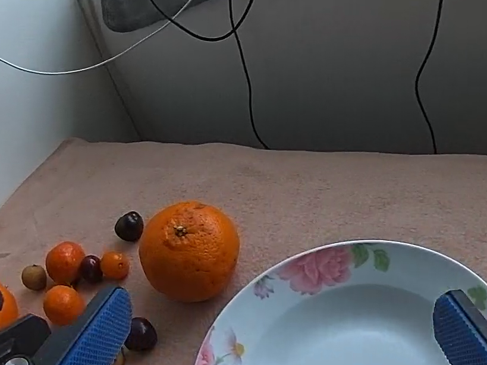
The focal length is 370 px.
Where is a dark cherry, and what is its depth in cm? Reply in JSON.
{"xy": [143, 337], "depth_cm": 22.6}
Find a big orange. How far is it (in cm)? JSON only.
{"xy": [189, 246], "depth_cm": 23.1}
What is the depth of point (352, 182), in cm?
31.3
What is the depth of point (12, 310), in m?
0.25
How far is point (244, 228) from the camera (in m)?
0.30
